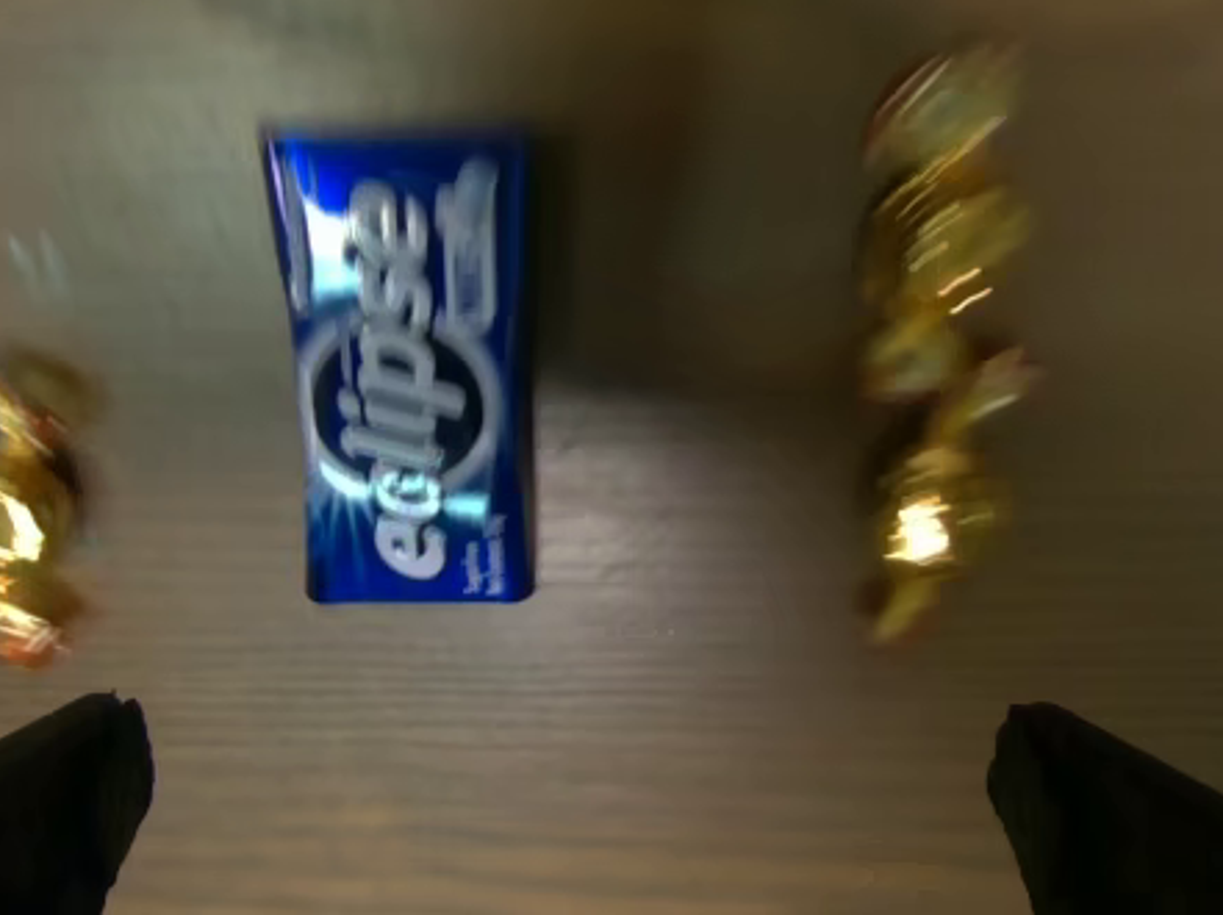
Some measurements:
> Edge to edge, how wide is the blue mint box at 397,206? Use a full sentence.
To fit around the blue mint box at 397,206, the fingers should spread 1.4 inches.
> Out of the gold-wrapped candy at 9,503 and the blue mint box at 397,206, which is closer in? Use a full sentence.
Between the gold-wrapped candy at 9,503 and the blue mint box at 397,206, the one closer to the camera is the blue mint box.
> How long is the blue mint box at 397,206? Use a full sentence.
The estimate for the length of the blue mint box at 397,206 is 2.9 inches.
